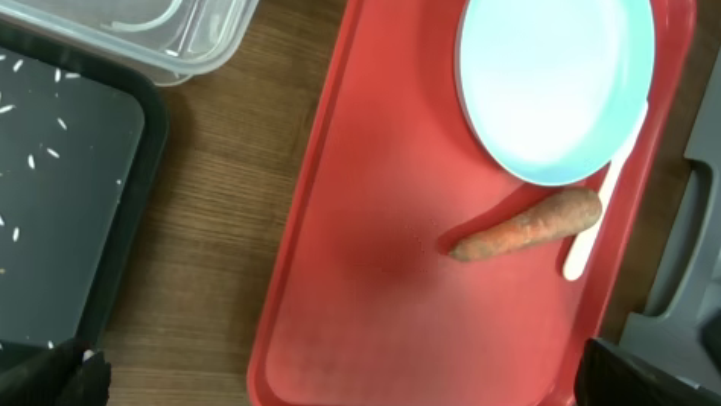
If a rail moved the gripper sideways until it reached the orange carrot, would it carry the gripper left or right in the camera image?
=> right
If you push the orange carrot sideways from its left side, as seen from the camera, does it move away from the gripper or toward the gripper?
=> away from the gripper
If you covered the half of the photo that doesn't show the part of the black tray at (44, 279), which half would stay visible, right or left?
=> left
